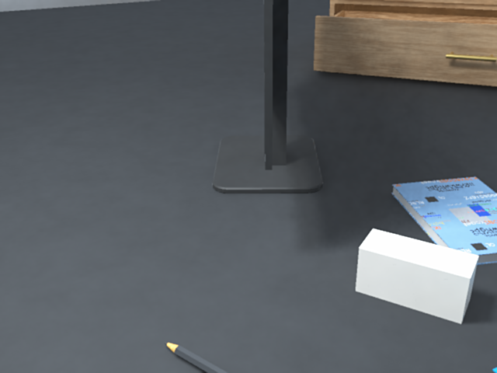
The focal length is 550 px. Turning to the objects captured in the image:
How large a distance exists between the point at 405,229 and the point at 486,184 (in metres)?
0.204

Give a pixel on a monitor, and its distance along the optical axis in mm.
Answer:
(248,150), 958 mm

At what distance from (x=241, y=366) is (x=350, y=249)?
23.9cm

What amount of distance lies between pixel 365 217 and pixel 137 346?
0.367 m

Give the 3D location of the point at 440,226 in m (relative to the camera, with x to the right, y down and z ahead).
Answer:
(0.247, 0.051, 0.708)

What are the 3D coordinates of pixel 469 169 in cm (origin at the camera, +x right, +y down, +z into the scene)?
(36.0, -2.8, 89.8)

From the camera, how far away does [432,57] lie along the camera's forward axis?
1290 mm

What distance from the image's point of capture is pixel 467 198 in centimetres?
77.5

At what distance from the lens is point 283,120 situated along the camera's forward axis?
34.03 inches

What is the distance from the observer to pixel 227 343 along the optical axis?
0.544 meters

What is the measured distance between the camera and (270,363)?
51.9 cm

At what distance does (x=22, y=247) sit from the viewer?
708mm

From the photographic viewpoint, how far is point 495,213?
2.417 ft

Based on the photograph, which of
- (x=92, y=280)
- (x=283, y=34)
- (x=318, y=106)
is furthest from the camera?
(x=318, y=106)

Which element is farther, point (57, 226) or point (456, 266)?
point (57, 226)

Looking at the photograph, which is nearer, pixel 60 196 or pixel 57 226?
pixel 57 226

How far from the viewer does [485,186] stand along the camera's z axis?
0.809 metres

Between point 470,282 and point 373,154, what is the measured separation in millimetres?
437
